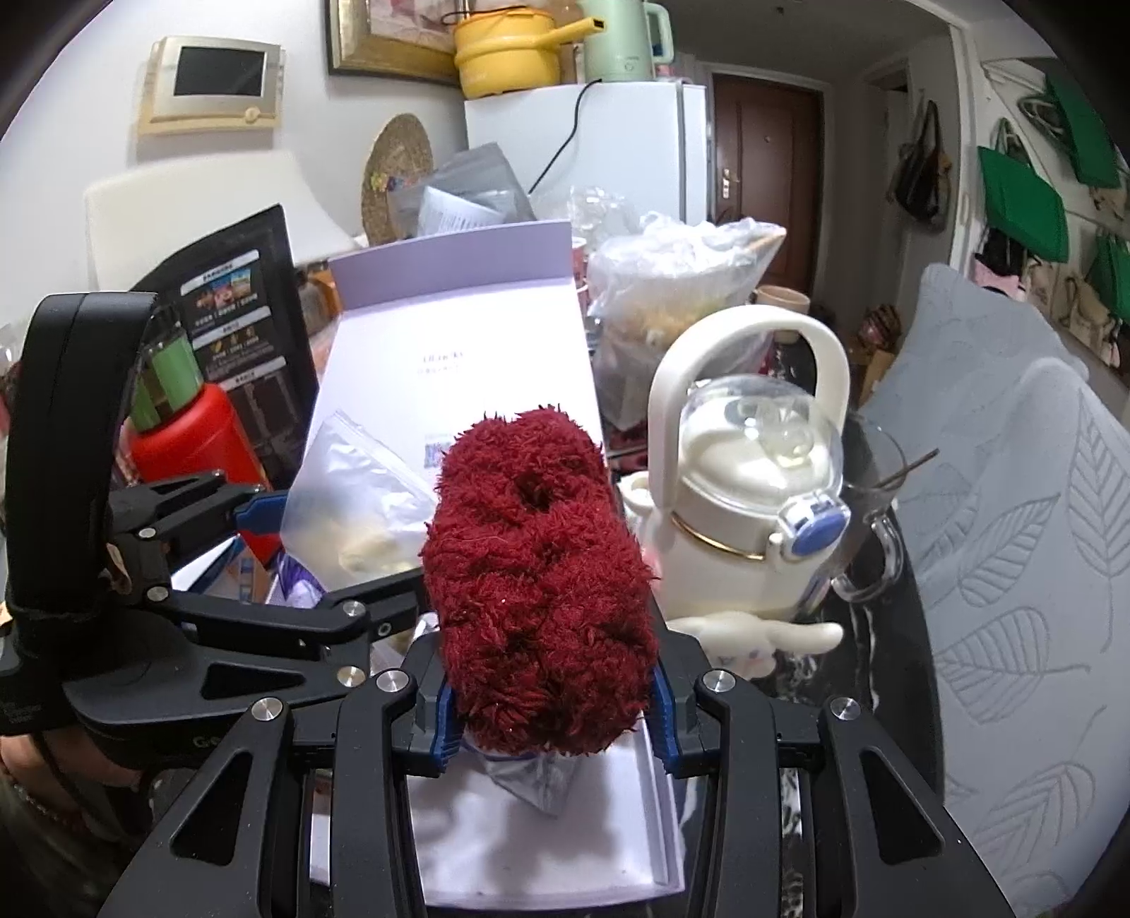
1. 7.7 centimetres: is the red fuzzy scrunchie wider than that?
No
2. How far does the white toy kettle at (739, 508) sit from the red fuzzy scrunchie at (535, 572)?
9.6 centimetres
3. Which is farther away in this picture, the red fuzzy scrunchie or the white toy kettle?
The white toy kettle
